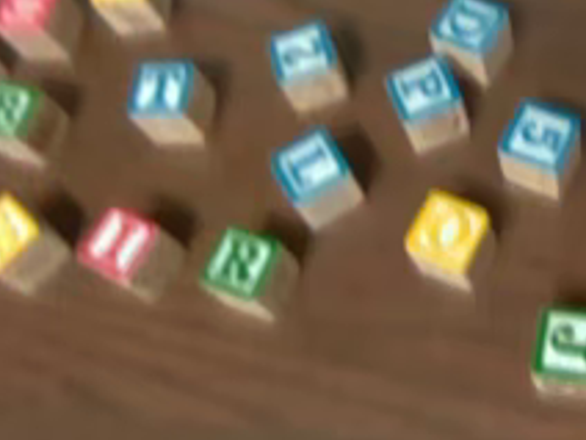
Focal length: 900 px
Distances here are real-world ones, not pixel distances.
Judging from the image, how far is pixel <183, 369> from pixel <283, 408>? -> 5.4 cm
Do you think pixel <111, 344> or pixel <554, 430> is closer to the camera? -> pixel <554, 430>
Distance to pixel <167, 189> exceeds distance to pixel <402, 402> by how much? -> 8.4 cm
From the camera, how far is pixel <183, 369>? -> 44.5 cm
